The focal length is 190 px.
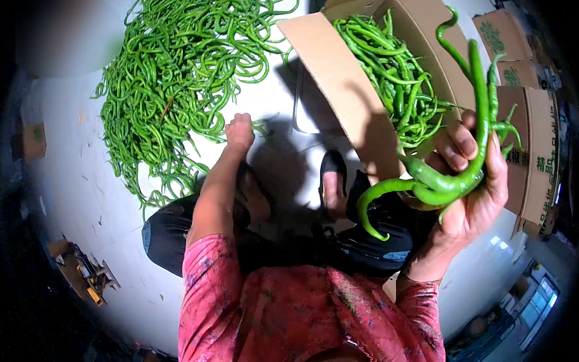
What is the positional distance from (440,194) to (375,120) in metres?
0.230

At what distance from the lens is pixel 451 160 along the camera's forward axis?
0.108m

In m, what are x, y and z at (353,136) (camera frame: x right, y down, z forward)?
(0.100, -0.070, 0.284)

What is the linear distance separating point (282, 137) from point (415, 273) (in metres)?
0.543

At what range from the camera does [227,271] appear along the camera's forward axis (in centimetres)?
23.9

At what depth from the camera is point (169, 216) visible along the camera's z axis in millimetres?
305

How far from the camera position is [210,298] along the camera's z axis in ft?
0.635

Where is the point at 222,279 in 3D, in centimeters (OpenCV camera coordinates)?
(-9.1, 13.3, 22.4)

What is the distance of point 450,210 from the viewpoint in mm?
135

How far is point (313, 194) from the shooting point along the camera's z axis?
2.282 ft

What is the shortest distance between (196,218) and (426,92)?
1.957 ft

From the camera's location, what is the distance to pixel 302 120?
0.533 meters

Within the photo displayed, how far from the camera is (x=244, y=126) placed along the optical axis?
0.520 metres

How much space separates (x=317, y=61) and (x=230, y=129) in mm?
351

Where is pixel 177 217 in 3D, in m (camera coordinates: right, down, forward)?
(-0.210, 0.068, 0.312)

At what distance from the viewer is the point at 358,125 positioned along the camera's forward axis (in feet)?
0.928
